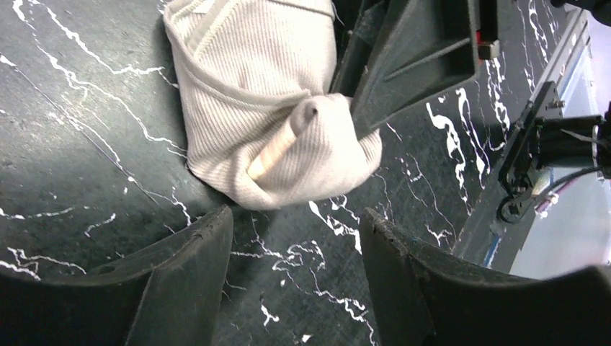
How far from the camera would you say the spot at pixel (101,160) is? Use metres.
0.130
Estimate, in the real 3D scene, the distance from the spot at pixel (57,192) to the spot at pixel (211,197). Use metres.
0.063
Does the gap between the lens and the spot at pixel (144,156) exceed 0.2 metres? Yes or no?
no
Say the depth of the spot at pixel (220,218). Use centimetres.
12.6
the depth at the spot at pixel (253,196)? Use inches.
5.9
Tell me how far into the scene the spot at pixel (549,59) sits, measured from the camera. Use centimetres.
43.8
